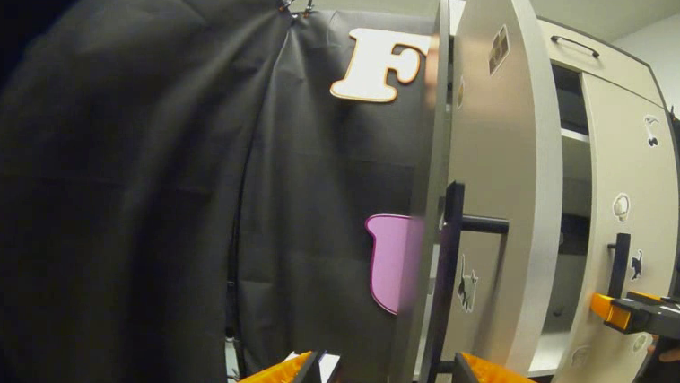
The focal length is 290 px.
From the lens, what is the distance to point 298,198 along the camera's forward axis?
0.652m

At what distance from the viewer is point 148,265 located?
1.455ft

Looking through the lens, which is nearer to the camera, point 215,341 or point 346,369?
point 215,341

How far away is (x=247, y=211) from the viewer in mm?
614

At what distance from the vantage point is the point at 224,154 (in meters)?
0.568

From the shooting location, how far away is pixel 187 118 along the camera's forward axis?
485 mm

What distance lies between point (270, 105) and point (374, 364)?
0.777m

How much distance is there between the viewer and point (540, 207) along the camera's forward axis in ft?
0.339

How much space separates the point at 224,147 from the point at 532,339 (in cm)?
60.9

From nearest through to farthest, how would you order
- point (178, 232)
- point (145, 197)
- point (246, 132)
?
point (145, 197) → point (178, 232) → point (246, 132)

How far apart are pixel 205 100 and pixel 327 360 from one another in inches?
24.85

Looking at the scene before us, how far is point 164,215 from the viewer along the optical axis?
0.472m

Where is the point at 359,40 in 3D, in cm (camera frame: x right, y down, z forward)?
(3.2, -47.8, 69.7)

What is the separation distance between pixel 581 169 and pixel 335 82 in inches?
25.27

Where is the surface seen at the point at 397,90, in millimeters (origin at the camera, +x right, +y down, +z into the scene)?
(133, -293, 672)

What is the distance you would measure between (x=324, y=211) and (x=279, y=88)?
0.364 meters

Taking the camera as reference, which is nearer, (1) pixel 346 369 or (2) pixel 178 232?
(2) pixel 178 232

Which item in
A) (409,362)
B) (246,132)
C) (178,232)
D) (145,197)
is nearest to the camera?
(409,362)

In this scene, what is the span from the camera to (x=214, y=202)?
1.812 ft

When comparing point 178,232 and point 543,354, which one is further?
point 178,232

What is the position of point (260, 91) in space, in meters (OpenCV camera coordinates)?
(-0.195, -0.273, 0.630)

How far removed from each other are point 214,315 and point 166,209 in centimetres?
27.3

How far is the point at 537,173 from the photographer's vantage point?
0.106 m
